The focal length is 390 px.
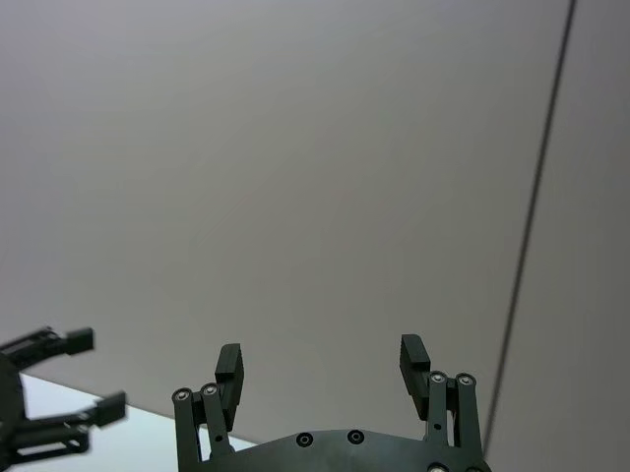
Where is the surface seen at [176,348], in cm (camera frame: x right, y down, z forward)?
(-17.3, 14.4, 49.3)

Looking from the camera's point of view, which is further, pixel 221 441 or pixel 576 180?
pixel 576 180

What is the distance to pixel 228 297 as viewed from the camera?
18.13 inches

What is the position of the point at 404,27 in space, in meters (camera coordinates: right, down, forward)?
(0.087, -0.199, 0.366)

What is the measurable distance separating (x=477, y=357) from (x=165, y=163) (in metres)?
0.41

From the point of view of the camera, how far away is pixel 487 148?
360 millimetres

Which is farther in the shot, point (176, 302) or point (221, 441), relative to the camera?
point (176, 302)

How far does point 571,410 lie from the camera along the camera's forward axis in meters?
0.37

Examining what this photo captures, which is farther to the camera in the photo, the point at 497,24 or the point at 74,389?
the point at 74,389

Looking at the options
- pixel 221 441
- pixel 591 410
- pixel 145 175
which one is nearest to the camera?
pixel 221 441

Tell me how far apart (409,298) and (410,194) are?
10.7 centimetres

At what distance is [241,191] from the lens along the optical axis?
43.7 centimetres

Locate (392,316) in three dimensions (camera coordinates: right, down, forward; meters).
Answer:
(0.084, 0.084, 0.407)

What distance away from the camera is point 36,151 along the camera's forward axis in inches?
20.26

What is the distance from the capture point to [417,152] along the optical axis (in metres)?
0.38

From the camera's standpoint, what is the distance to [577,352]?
0.36 metres

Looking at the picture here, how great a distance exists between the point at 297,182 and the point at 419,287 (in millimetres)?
168

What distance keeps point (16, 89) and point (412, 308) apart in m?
0.57

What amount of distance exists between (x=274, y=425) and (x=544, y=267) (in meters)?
0.35

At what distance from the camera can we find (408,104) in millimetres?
374

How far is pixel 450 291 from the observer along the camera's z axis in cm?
38.7

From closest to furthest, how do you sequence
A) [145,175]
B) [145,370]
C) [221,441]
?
[221,441], [145,175], [145,370]

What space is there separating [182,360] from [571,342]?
1.424ft
